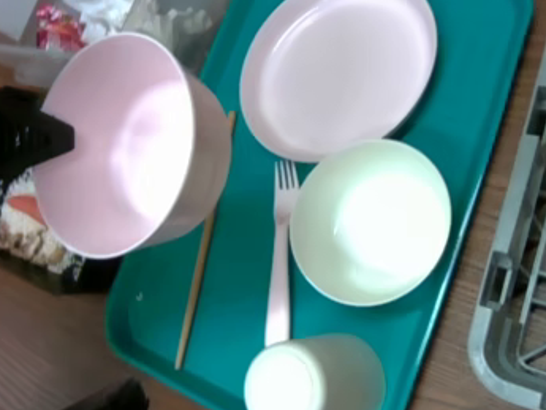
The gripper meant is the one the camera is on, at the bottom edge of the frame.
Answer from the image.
the thin wooden stick distance along gripper axis: 27.9 centimetres
forward reach from the jaw tips to the fork: 29.7 centimetres
the small white bowl seen at (372, 212) forward separation from the fingertips along the approach axis: 30.2 centimetres
